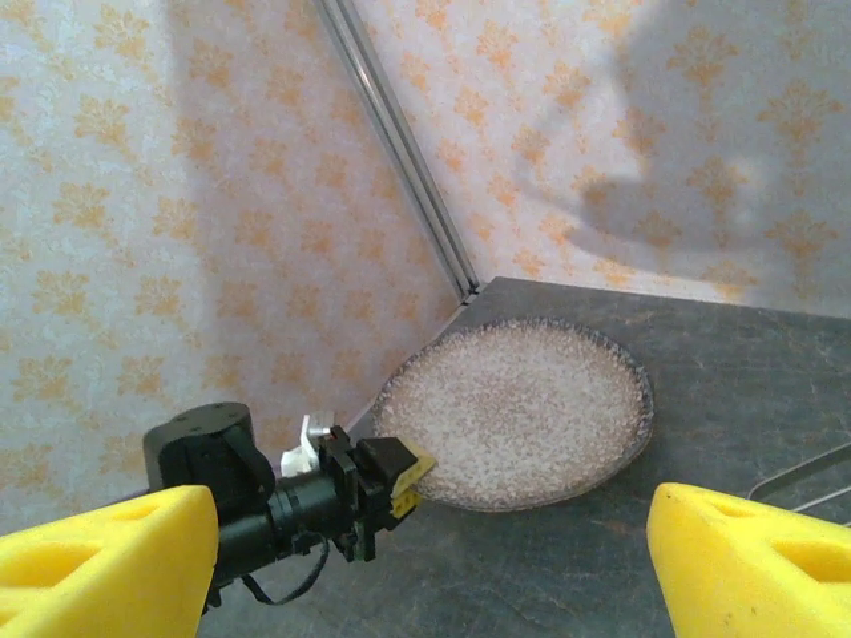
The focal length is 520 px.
Does the speckled plate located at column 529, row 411 lie closer than 90 centimetres to the tips of the claw?
yes
